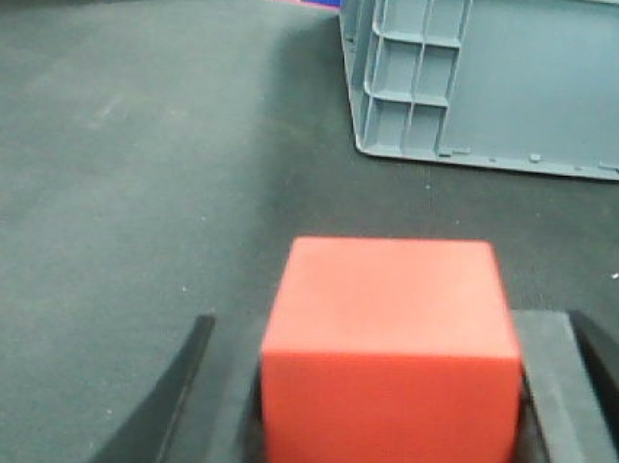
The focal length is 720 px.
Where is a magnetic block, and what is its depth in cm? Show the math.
Position in the image: (388, 379)
Opposite edges: (260, 387), (520, 387)
Span in the image = 520 − 260 = 260 px
True span ≈ 3.3 cm
Distance = focal length × true span ÷ span in the image = 720 × 3.3 ÷ 260 = 9.1 cm
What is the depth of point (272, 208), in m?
0.650
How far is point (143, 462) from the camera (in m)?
0.077
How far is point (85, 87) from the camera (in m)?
0.818
